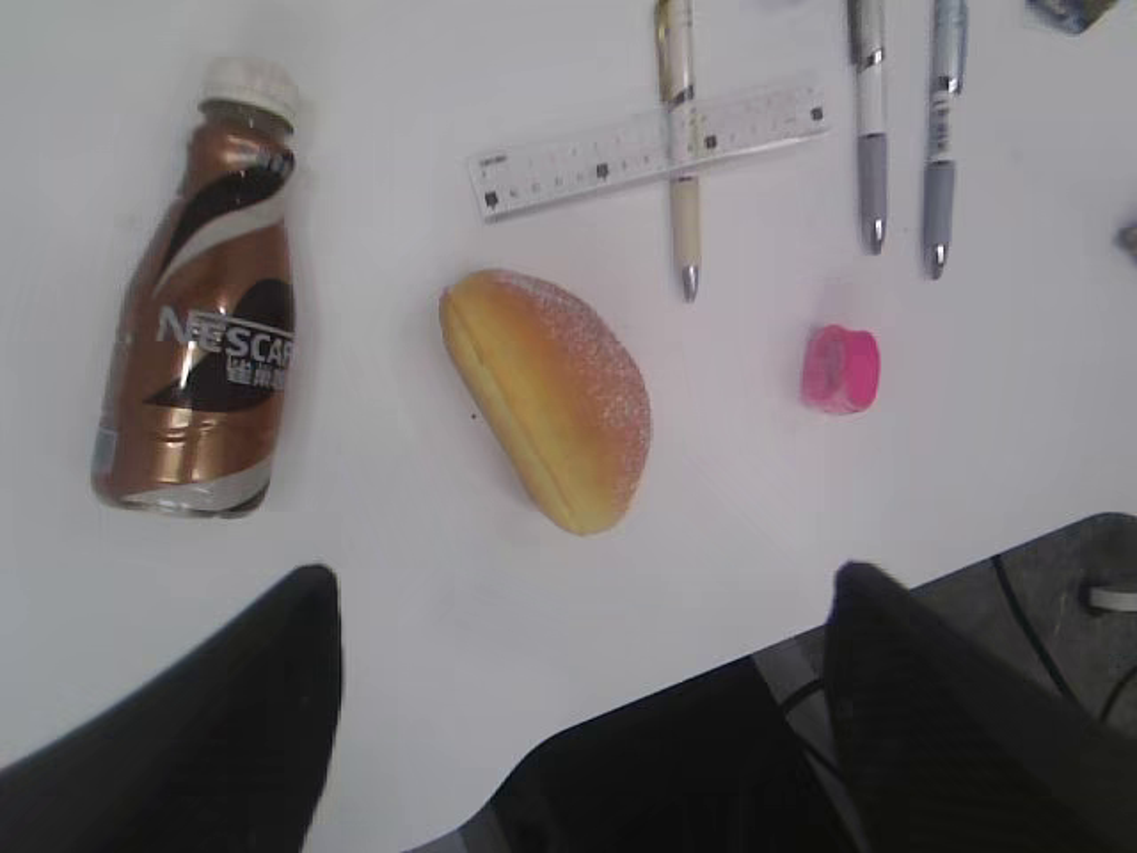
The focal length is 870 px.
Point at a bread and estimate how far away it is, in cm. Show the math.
Position in the image: (555, 382)
Opposite edges: (489, 271), (628, 507)
Apparent size = sqrt((628 - 489)**2 + (507 - 271)**2) = 274 px
Physical size ~ 10.7 cm
Depth = focal length * physical size / apparent size = 870 * 10.7 / 274 = 34.0 cm
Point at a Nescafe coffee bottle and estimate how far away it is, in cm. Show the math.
Position in the image: (203, 345)
Opposite edges: (173, 512), (257, 61)
Apparent size = sqrt((257 - 173)**2 + (512 - 61)**2) = 459 px
Physical size ~ 16.1 cm
Depth = focal length * physical size / apparent size = 870 * 16.1 / 459 = 30.5 cm
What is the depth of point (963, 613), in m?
1.325
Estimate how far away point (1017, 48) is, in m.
0.435
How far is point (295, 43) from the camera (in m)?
0.351
